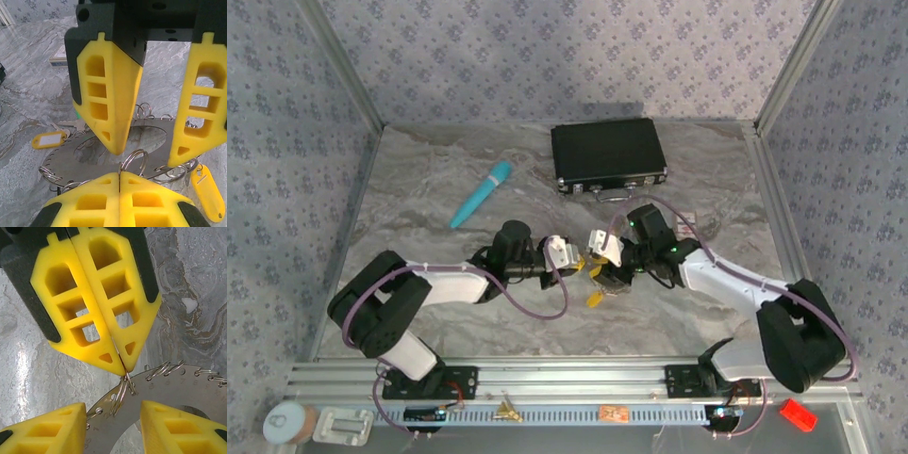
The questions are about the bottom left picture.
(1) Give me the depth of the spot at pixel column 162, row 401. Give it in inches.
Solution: Approx. 4.4 inches.
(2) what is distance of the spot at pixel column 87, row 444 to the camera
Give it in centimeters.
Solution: Approx. 10.3 centimeters.
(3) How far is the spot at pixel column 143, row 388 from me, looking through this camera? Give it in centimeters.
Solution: Approx. 10.8 centimeters.
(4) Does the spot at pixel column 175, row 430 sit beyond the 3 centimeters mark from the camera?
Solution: Yes.
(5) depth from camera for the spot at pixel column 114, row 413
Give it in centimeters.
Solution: Approx. 10.4 centimeters.
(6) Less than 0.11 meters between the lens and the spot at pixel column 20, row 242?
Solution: Yes.
